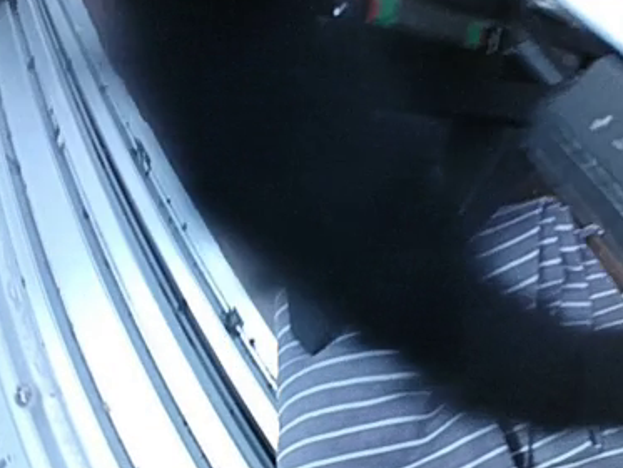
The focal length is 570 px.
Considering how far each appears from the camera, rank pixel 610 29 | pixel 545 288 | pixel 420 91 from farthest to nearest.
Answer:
1. pixel 545 288
2. pixel 420 91
3. pixel 610 29

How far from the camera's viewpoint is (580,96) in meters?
0.07

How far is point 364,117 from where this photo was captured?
10.7 centimetres

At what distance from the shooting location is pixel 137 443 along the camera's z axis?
19.9cm

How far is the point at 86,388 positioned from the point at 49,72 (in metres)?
0.19

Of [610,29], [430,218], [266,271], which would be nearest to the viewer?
[610,29]

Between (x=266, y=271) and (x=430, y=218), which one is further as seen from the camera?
(x=266, y=271)

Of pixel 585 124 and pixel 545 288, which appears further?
pixel 545 288

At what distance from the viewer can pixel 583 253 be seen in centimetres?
16.7

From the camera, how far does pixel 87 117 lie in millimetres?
280

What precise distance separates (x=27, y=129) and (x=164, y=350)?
0.17 metres

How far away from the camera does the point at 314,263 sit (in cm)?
15.8

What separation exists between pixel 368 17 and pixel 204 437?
0.515 feet

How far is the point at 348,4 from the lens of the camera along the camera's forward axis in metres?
0.09

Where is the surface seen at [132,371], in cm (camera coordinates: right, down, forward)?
(-7.1, 5.4, 21.1)

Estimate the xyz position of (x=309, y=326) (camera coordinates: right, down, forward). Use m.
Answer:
(-0.001, 0.025, 0.154)

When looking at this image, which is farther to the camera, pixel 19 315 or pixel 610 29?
pixel 19 315

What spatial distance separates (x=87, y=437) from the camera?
0.20 metres

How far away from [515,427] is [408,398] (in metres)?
0.03

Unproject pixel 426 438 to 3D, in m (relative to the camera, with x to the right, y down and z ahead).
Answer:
(0.028, 0.051, 0.133)

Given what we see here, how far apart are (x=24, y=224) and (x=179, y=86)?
4.08 inches

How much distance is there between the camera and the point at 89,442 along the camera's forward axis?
203mm

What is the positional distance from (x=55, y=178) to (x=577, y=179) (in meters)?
0.25
